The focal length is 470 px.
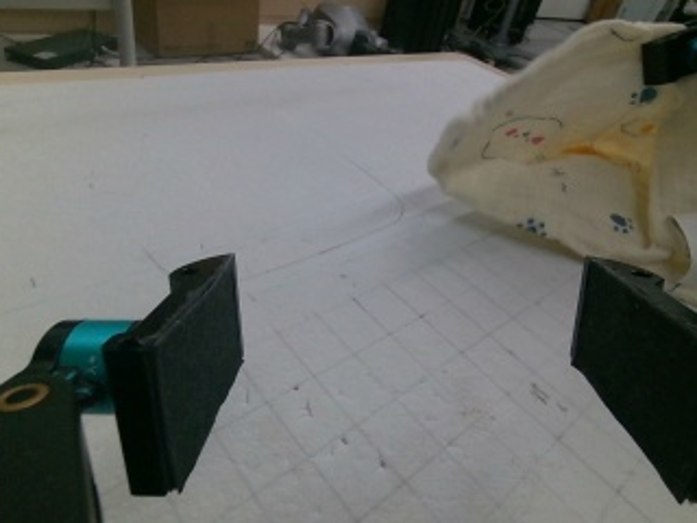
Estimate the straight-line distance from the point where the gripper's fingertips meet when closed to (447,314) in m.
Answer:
0.10

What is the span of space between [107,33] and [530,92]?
2328 millimetres

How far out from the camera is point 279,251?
22.5 cm

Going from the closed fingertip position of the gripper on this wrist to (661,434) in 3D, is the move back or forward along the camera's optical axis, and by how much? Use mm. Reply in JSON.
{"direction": "back", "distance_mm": 40}

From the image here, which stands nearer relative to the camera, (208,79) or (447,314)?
(447,314)

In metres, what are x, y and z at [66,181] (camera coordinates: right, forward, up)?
(-0.140, 0.238, 0.040)

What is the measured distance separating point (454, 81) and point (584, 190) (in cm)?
27.4

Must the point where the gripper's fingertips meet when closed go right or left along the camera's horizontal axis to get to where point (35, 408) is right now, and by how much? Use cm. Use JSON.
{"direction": "left", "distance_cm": 5.1}

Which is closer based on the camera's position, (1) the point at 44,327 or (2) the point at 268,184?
(1) the point at 44,327

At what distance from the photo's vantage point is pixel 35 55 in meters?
1.81

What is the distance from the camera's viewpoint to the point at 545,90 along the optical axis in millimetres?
249

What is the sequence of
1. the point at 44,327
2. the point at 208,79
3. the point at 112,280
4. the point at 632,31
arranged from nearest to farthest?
the point at 44,327 < the point at 112,280 < the point at 632,31 < the point at 208,79

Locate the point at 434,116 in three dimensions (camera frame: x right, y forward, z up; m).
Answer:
(0.074, 0.405, 0.125)

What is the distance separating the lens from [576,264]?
0.27 metres

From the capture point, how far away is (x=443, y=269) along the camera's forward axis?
9.38 inches

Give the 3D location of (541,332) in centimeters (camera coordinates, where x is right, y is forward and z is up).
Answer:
(8.9, 21.5, -3.3)

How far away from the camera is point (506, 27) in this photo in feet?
11.05

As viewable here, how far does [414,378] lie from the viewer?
181 millimetres

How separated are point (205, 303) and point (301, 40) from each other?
265.6cm

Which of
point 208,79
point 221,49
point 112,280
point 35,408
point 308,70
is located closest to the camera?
point 35,408

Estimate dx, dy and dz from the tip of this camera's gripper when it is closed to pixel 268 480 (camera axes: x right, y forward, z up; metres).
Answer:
(-0.037, 0.028, -0.058)

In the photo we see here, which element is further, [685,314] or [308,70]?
[308,70]

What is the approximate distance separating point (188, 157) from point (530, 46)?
4.10 m

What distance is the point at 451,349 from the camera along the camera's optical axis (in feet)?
0.64

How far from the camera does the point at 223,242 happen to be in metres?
0.22

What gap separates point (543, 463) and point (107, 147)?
0.878ft

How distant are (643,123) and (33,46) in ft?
7.41
